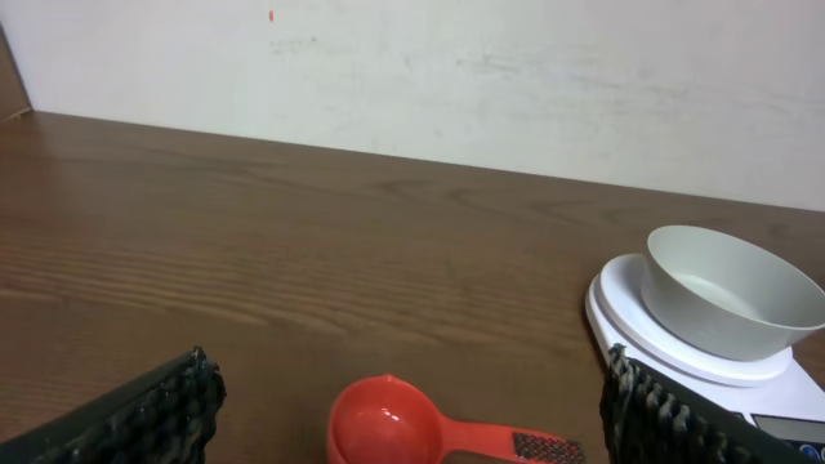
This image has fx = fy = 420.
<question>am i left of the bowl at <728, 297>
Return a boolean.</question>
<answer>True</answer>
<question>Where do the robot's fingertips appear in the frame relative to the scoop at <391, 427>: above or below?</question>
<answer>Above.</answer>
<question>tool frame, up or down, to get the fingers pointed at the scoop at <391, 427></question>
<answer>Down.</answer>
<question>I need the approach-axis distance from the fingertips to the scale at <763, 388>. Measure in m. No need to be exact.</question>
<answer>0.14 m.</answer>
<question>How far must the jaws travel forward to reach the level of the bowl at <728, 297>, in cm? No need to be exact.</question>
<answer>22 cm.</answer>
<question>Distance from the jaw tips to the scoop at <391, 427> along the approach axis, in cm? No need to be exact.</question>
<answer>10 cm.</answer>
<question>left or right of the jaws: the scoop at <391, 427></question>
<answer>Left.</answer>
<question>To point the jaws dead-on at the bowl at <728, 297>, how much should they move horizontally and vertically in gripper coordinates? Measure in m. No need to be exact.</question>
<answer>Right 0.26 m, down 0.13 m.</answer>
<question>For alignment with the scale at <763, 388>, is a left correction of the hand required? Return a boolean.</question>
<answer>False</answer>
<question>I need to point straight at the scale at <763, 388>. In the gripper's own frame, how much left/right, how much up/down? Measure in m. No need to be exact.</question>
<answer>Right 0.25 m, down 0.16 m.</answer>
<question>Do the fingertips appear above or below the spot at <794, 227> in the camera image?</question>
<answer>Below.</answer>
